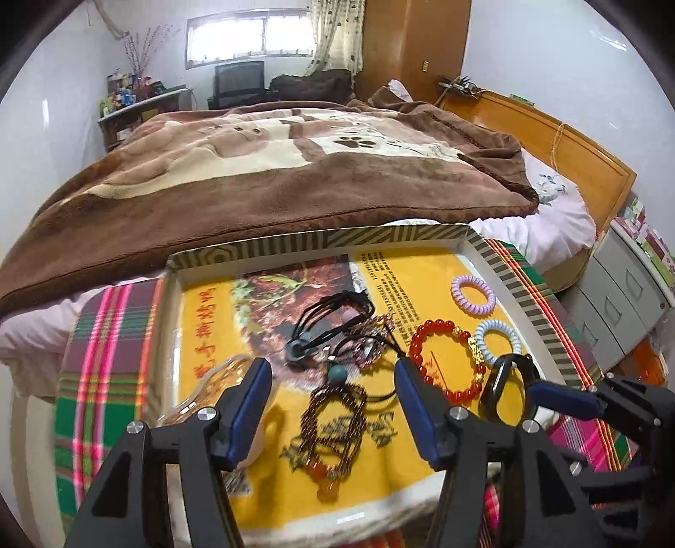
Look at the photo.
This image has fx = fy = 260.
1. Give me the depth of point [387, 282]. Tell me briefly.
Relative to the camera, point [387, 282] sits at a depth of 24 cm.
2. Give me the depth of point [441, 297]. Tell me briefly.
Relative to the camera, point [441, 297] sits at a depth of 24 cm.
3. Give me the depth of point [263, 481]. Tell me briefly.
Relative to the camera, point [263, 481] sits at a depth of 12 cm.
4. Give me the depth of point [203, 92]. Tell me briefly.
Relative to the camera, point [203, 92] sits at a depth of 148 cm.
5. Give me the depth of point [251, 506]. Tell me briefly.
Relative to the camera, point [251, 506] sits at a depth of 11 cm.
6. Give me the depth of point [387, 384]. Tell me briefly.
Relative to the camera, point [387, 384] sits at a depth of 17 cm.
